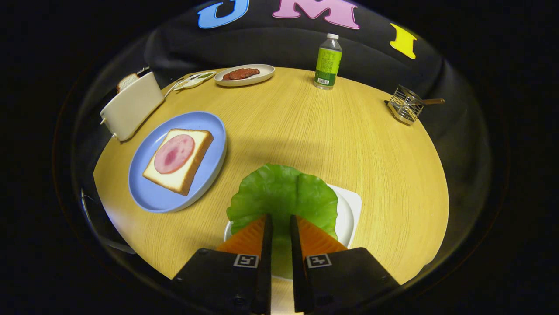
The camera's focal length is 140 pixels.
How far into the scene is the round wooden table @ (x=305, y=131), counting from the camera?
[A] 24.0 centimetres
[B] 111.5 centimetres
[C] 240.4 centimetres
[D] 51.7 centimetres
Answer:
A
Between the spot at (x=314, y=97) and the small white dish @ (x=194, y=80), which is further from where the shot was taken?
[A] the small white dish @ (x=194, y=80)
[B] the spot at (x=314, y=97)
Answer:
A
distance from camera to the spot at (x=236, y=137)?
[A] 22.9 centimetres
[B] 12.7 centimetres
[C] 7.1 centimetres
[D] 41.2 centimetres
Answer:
A
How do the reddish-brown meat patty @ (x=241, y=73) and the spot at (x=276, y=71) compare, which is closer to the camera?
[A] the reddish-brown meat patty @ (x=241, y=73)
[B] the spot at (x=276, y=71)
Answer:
A
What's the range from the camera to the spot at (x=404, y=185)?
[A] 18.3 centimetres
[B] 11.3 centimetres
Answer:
A
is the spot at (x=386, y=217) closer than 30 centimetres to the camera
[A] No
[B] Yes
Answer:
B
